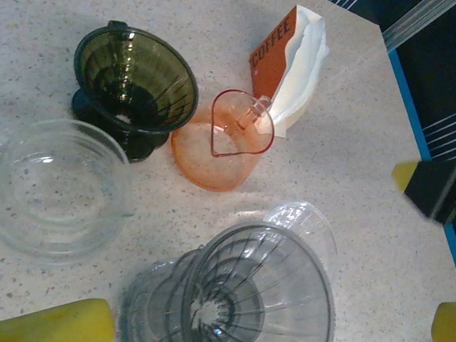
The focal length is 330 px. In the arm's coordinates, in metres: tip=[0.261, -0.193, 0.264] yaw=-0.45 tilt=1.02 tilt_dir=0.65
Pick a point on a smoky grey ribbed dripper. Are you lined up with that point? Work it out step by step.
Smoky grey ribbed dripper: pixel (250, 304)
Where the gripper would land if it went straight down: (101, 326)
Error right in the picture ≈ 0.080 m
Error up in the picture ≈ 0.016 m
Picture right, in the arm's axes = (cos(yaw), sin(yaw)) = (cos(-0.45), sin(-0.45)) = (0.900, -0.435)
Picture up, in the arm's axes = (-sin(yaw), cos(yaw)) = (0.435, 0.900)
Move = error right × picture right + error up × picture up = 0.080 × (0.900, -0.435) + 0.016 × (0.435, 0.900) = (0.079, -0.020) m
Goal = tip + move = (0.261, -0.193) + (0.079, -0.020) = (0.340, -0.213) m
Length of the move = √(0.079² + (-0.020)²) = 0.081 m
Lined up (within 0.02 m)? 0.081 ≥ 0.02, so no
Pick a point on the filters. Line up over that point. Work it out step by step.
Filters: pixel (292, 67)
Where the gripper would land if it went straight down: (101, 326)
Error right in the picture ≈ 0.148 m
Error up in the picture ≈ 0.306 m
Picture right, in the arm's axes = (cos(yaw), sin(yaw)) = (cos(-0.45), sin(-0.45)) = (0.900, -0.435)
Picture up, in the arm's axes = (-sin(yaw), cos(yaw)) = (0.435, 0.900)
Move = error right × picture right + error up × picture up = 0.148 × (0.900, -0.435) + 0.306 × (0.435, 0.900) = (0.266, 0.211) m
Goal = tip + move = (0.261, -0.193) + (0.266, 0.211) = (0.527, 0.018) m
Length of the move = √(0.266² + 0.211²) = 0.340 m
Lined up to begin with (within 0.02 m)? 0.340 ≥ 0.02, so no
